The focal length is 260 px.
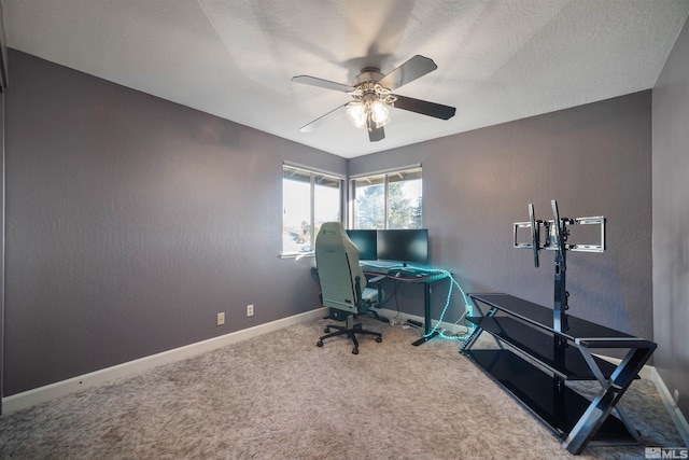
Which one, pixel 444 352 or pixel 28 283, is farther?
pixel 444 352

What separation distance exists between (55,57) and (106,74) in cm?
26

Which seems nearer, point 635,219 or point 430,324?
point 635,219

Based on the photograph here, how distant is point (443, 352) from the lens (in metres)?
2.60

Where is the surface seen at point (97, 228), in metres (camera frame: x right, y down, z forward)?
(-1.93, -0.01, 2.05)

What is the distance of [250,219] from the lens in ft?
9.89

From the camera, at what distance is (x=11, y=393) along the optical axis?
172cm

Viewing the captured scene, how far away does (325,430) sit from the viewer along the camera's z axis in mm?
1587

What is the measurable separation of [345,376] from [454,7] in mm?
2562

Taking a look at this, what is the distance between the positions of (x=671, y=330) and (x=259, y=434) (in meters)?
2.70

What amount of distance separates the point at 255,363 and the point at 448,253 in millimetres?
2437

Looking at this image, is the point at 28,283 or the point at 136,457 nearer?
the point at 136,457

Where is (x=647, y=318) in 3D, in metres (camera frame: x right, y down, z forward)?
(2.48, 0.72, 2.15)

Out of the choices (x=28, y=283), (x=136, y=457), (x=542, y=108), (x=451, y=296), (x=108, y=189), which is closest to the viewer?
(x=136, y=457)

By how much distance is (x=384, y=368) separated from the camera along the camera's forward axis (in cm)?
230

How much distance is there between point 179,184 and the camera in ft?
8.14

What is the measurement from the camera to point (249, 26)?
1.50 m

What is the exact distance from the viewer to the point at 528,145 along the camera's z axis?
2.71 m

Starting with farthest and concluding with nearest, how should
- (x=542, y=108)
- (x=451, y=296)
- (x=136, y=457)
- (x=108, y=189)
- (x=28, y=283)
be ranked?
(x=451, y=296) → (x=542, y=108) → (x=108, y=189) → (x=28, y=283) → (x=136, y=457)

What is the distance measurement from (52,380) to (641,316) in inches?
179

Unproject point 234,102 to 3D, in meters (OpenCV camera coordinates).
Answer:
(-1.02, -1.18, 2.44)

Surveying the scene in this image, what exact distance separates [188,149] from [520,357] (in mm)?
3728

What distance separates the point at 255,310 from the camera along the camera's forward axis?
3029 millimetres
